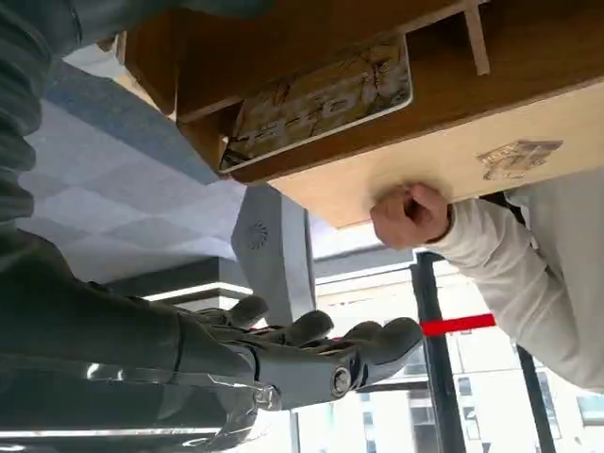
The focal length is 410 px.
how far away is the surface at (299, 250) from the camera in this shot
Answer in centimetres.
Answer:
153.5 centimeters
Could you estimate how far the surface at (342, 77) is from the camera? Answer in centimetres.
Answer:
11.5 centimeters
Say the depth of the card near (316, 100). Answer in centimetres.
Answer:
11.3 centimeters
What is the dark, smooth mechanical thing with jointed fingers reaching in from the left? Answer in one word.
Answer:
Hand
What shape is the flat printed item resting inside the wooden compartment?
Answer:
It looks rectangular with rounded corners.
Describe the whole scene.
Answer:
A dark robotic hand reaches in from the left beneath a wooden box-like piece with open compartments, one of which holds a flat printed item. A person in a white long-sleeved top has a closed fist against the light wooden surface. Behind them are a grey tiled floor and bright windows with dark frames and a red stripe, and the view appears rotated.
What's the distance from my viewpoint to the surface at (429, 358)? Answer in centimetres.
Answer:
349.0 centimeters
